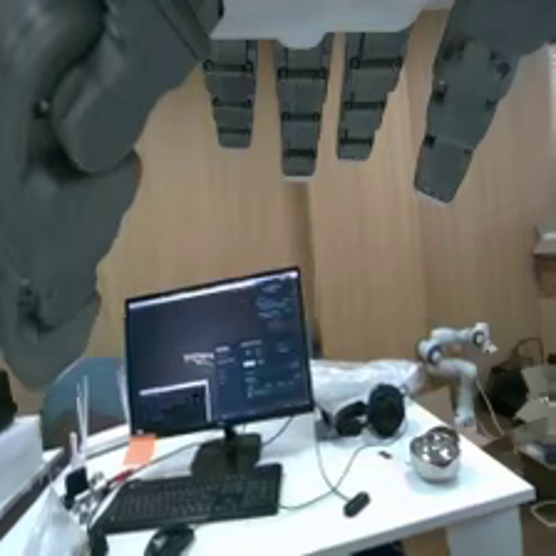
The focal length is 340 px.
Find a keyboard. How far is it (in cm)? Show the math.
Location: (160, 502)
Edges: (110, 508), (278, 489)
Apparent span = √((278 - 110)² + (508 - 489)²) = 169 px
Actual span ≈ 43.0 cm
Distance = focal length · actual span / apparent span = 340 · 43.0 / 169 = 86.5 cm
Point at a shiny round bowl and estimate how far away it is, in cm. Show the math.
Location: (435, 455)
Edges: (410, 454), (460, 454)
Apparent span = 460 - 410 = 50 px
Actual span ≈ 11.0 cm
Distance = focal length · actual span / apparent span = 340 · 11.0 / 50 = 74.8 cm
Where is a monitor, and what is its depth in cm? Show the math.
Location: (227, 353)
Edges: (128, 368), (306, 350)
Apparent span = √((306 - 128)² + (368 - 350)²) = 179 px
Actual span ≈ 54.0 cm
Distance = focal length · actual span / apparent span = 340 · 54.0 / 179 = 102.6 cm
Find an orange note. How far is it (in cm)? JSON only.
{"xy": [142, 448], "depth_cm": 98.5}
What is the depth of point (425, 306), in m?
2.949
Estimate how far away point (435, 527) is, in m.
0.680
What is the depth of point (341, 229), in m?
2.693
